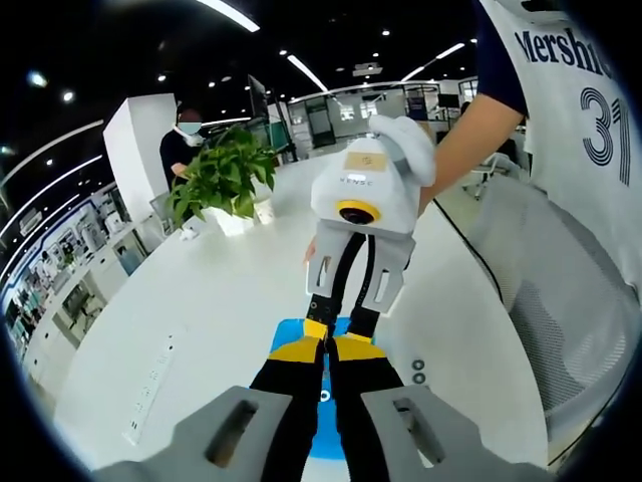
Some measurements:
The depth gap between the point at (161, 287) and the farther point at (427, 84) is 362.9 cm.
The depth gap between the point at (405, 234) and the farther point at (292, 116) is 532.6 cm.
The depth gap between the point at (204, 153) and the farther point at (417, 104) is 400.0 cm.
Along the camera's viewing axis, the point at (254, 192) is 59.7 cm out.
